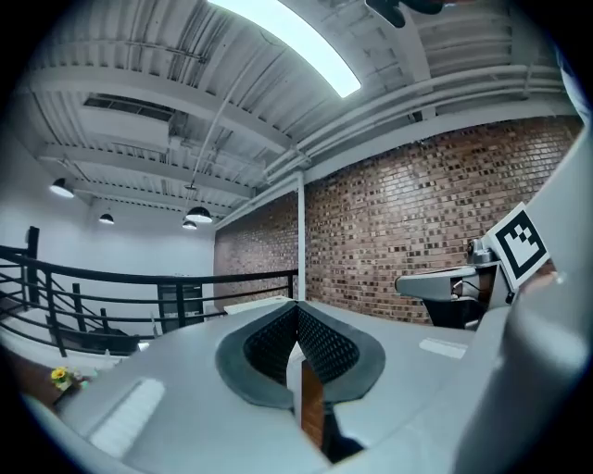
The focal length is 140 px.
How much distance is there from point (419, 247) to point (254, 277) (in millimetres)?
1822

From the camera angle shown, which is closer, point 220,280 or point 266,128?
point 220,280

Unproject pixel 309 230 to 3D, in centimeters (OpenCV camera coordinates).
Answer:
(20.3, -6.2, 214.6)

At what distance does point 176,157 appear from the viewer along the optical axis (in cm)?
203.2

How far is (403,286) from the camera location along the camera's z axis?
14.4cm

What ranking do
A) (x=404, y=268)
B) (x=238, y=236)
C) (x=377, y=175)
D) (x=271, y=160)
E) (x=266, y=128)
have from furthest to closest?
1. (x=238, y=236)
2. (x=271, y=160)
3. (x=266, y=128)
4. (x=377, y=175)
5. (x=404, y=268)

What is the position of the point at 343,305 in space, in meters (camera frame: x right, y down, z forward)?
(0.595, 0.894, 1.595)

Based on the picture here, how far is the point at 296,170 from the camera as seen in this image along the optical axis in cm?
244.8

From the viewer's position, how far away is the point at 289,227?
8.146 feet

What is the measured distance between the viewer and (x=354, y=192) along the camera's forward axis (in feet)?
5.491

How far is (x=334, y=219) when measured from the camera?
185.6 centimetres

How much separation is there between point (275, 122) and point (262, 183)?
1.878 metres

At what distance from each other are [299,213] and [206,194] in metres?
3.458

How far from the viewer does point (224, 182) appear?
305.2 centimetres

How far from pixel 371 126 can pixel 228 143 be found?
2.153 metres

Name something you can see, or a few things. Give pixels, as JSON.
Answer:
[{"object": "ceiling", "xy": [184, 110]}]

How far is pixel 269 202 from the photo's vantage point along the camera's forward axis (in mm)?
3084

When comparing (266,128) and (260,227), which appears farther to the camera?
(260,227)
